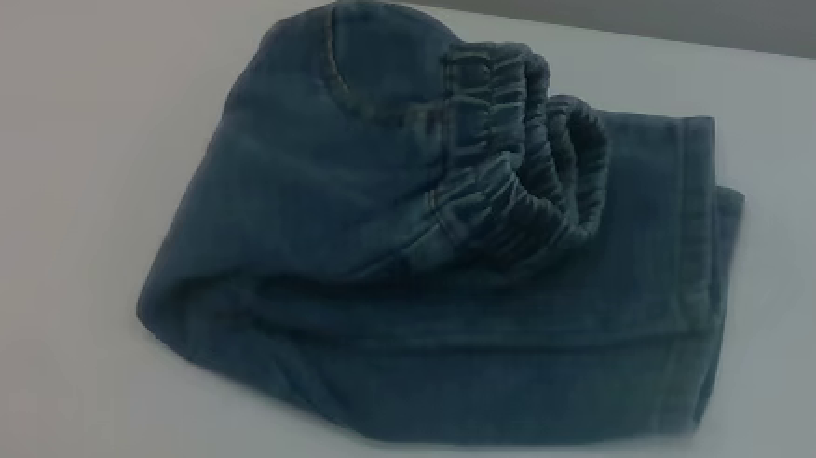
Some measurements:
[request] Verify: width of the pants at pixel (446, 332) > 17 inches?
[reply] No.
